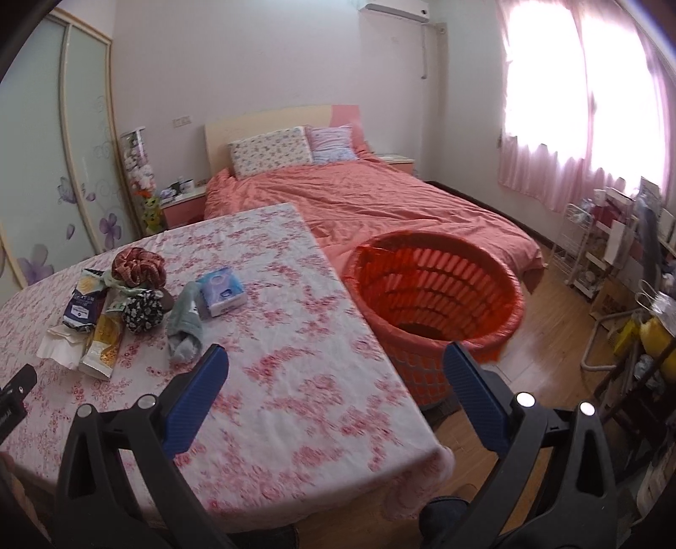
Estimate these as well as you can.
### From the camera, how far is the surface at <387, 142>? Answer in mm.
2589 mm.

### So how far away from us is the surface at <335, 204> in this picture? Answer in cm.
133.3 cm.

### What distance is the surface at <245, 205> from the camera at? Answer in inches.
54.0 in.

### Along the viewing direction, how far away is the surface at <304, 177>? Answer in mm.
1813 mm.

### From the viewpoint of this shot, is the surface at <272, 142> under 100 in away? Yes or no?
Yes.

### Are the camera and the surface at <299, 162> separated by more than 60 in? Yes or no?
Yes.

